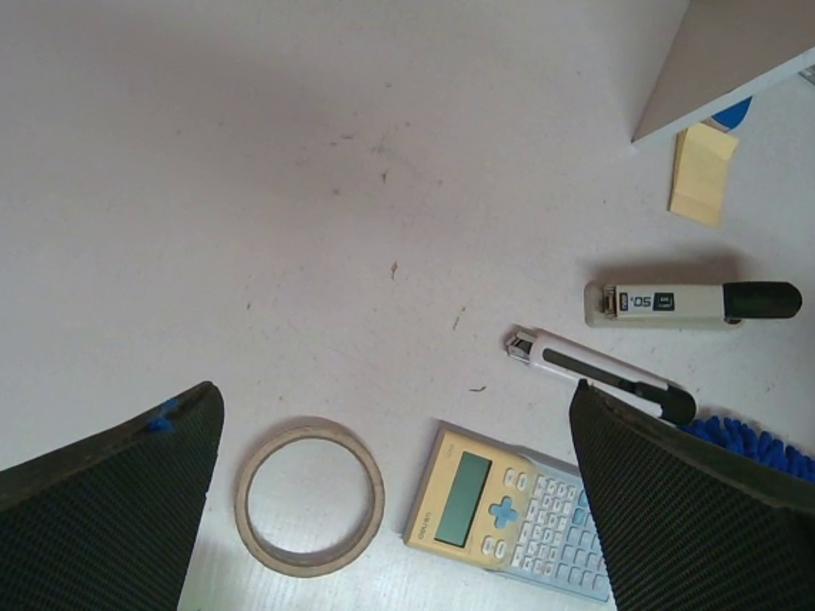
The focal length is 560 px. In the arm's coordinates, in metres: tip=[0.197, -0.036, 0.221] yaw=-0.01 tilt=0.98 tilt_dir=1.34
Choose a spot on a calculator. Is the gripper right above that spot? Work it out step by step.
Calculator: pixel (497, 510)
Going straight down, the gripper lands at: (291, 379)
Offset right in the image: about 0.134 m
Offset up in the image: about -0.088 m
Image right, in the arm's axes = (cos(yaw), sin(yaw)) = (cos(-0.01), sin(-0.01)) = (1.000, -0.010)
Image up, in the arm's axes = (-sin(yaw), cos(yaw)) = (0.010, 1.000)
Move = offset right * image right + offset up * image up = 0.134 * (1.000, -0.010) + (-0.088) * (0.010, 1.000) = (0.133, -0.089) m
New position = tip + move = (0.197, -0.036) + (0.133, -0.089) = (0.330, -0.125) m
Length of the move = sqrt(0.133^2 + (-0.089)^2) = 0.160 m
Lined up (within 0.02 m)? 0.160 >= 0.02, so no
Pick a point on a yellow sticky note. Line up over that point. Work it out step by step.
Yellow sticky note: pixel (704, 146)
Going straight down, the gripper lands at: (291, 379)
Offset right in the image: about 0.324 m
Offset up in the image: about 0.184 m
Image right, in the arm's axes = (cos(yaw), sin(yaw)) = (cos(-0.01), sin(-0.01)) = (1.000, -0.010)
Image up, in the arm's axes = (-sin(yaw), cos(yaw)) = (0.010, 1.000)
Move = offset right * image right + offset up * image up = 0.324 * (1.000, -0.010) + 0.184 * (0.010, 1.000) = (0.326, 0.181) m
New position = tip + move = (0.197, -0.036) + (0.326, 0.181) = (0.523, 0.145) m
Length of the move = sqrt(0.326^2 + 0.181^2) = 0.373 m
Lined up before the move (within 0.02 m)? 0.373 >= 0.02, so no
